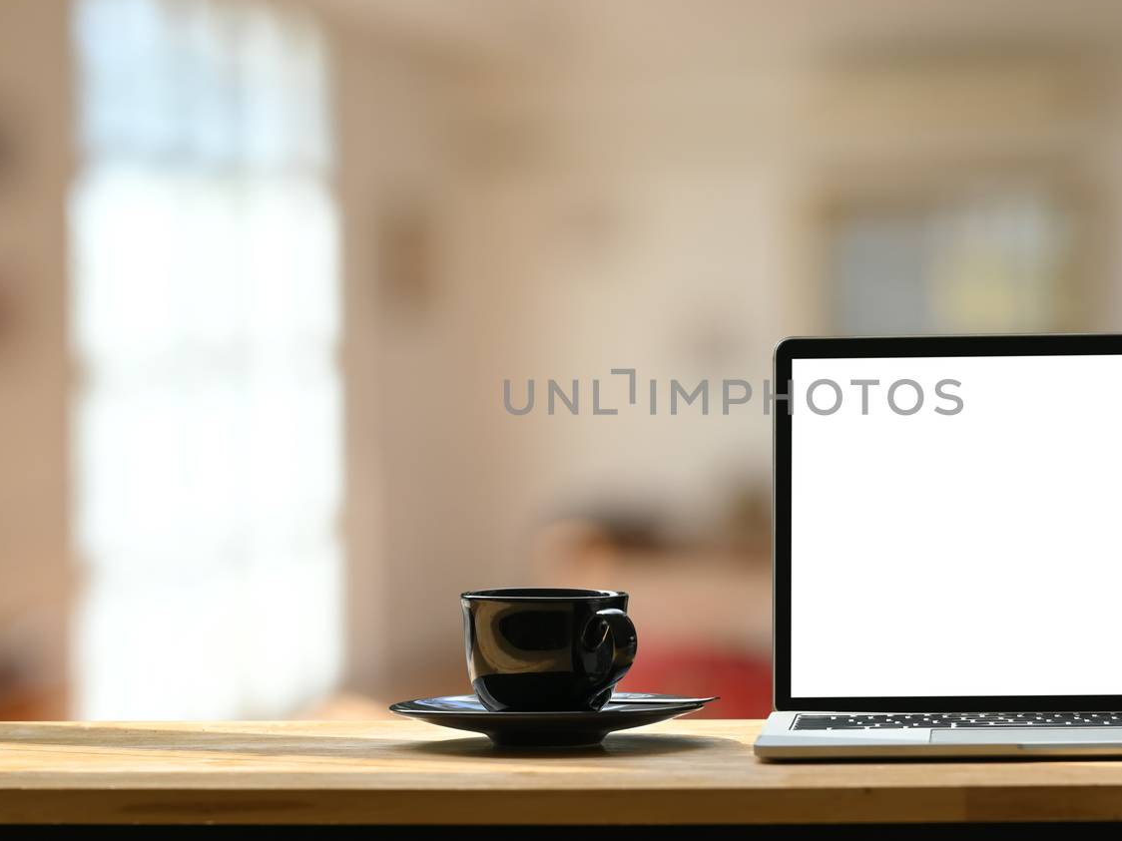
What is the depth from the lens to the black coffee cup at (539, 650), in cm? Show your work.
Edges: (465, 650), (637, 650)
Physical size across the view ≈ 8.9 cm
Size in pixels = 637 − 465 = 172 px
Focal length ≈ 3340 px
Distance = focal length × physical size / size in pixels = 3340 × 8.9 / 172 = 172.8 cm
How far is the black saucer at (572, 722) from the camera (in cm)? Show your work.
Edges: (390, 706), (714, 702)
Physical size across the view ≈ 16.7 cm
Size in pixels = √((714 − 390)² + (706 − 702)²) = 324 px
Distance = focal length × physical size / size in pixels = 3340 × 16.7 / 324 = 172.2 cm
